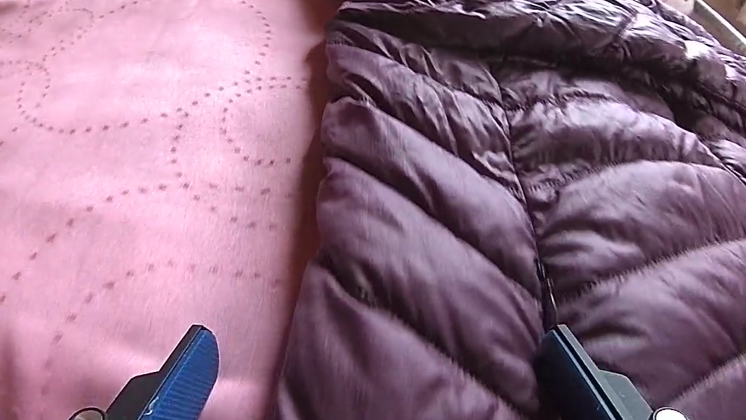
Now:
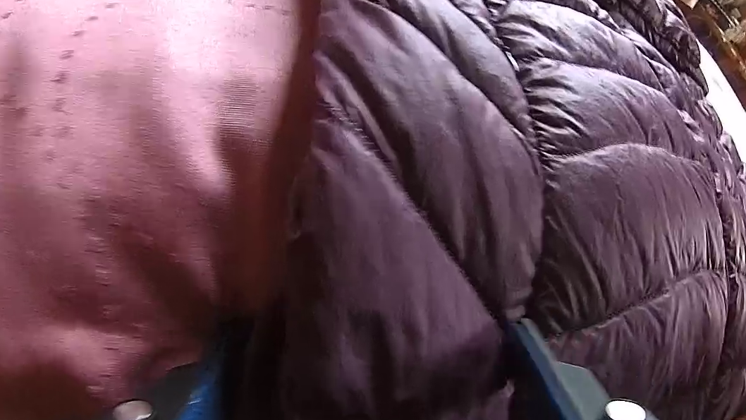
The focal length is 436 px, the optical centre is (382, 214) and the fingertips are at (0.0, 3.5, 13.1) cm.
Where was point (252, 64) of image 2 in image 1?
[232, 365]
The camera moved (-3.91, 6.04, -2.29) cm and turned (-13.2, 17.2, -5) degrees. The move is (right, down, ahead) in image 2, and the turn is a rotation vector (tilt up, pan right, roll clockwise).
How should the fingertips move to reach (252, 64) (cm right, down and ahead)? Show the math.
Match in image 1: (232, 365)
Lens distortion: too large to triangulate
Depth by eye ≈ 12.6 cm
Right of the camera ≈ -4.1 cm
Down from the camera ≈ -4.7 cm
From the fingertips = (right, down, depth) - fingertips = (-4.1, -4.7, 12.6) - (0.0, 3.5, 13.1) = (-4.1, -8.2, -0.5) cm
Would closing now pinch that exact spot? no
